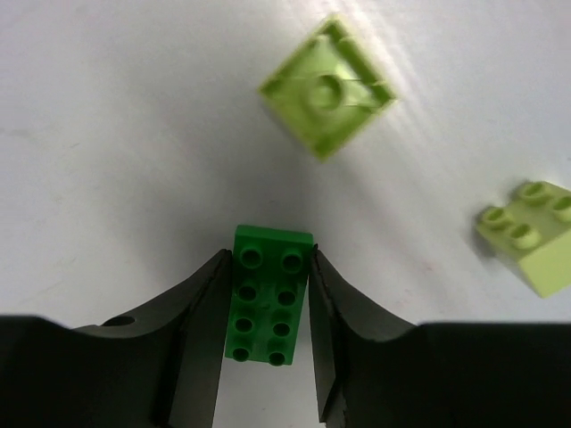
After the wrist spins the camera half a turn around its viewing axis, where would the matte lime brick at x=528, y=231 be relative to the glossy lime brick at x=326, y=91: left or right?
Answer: left
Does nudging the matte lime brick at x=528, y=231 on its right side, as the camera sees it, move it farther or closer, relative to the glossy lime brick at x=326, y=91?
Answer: closer
